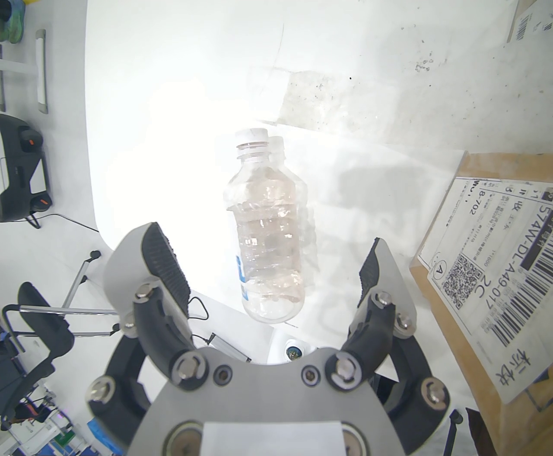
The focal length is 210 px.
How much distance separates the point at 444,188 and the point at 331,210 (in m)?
0.10

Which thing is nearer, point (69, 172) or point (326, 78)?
point (326, 78)

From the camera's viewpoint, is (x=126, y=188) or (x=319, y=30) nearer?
(x=319, y=30)

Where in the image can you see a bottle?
(265, 242)

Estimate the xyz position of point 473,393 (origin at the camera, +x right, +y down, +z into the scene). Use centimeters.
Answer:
(9.3, 7.5, 8.3)

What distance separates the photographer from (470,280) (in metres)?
0.11

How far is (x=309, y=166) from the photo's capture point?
0.20 metres

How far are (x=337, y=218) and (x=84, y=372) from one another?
314.5 cm

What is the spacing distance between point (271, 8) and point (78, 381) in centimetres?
358.3

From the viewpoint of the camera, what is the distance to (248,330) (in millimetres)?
1151

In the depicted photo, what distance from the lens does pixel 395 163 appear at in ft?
0.58

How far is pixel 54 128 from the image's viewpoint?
45.58 inches

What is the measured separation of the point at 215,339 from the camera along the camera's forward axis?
1239 millimetres

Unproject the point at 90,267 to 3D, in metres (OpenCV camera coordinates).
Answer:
(-1.355, 0.291, 1.494)

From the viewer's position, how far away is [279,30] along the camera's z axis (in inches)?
6.80

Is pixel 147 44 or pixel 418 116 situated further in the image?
pixel 147 44

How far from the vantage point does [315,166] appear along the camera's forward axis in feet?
0.66

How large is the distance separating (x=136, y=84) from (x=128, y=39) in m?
0.05
